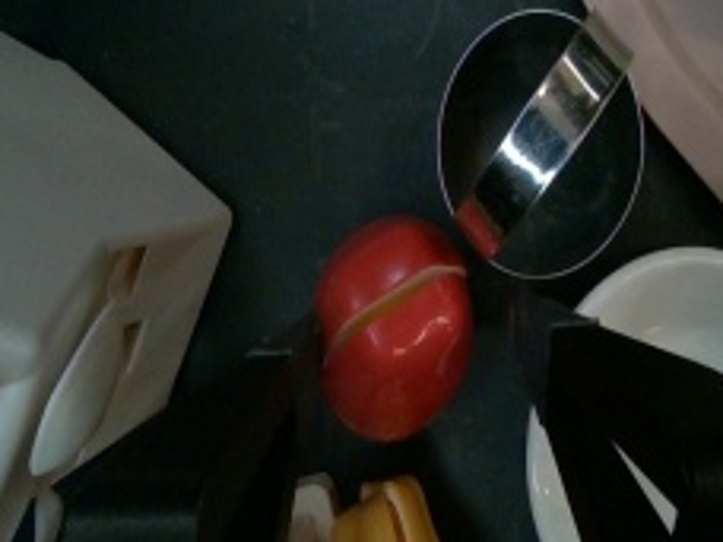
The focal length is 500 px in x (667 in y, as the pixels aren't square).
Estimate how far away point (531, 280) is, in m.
0.172
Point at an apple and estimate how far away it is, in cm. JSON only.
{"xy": [394, 302], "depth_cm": 13.9}
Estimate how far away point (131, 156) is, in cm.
17.6
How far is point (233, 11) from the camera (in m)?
0.189
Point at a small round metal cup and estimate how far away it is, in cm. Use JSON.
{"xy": [543, 125], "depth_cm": 9.9}
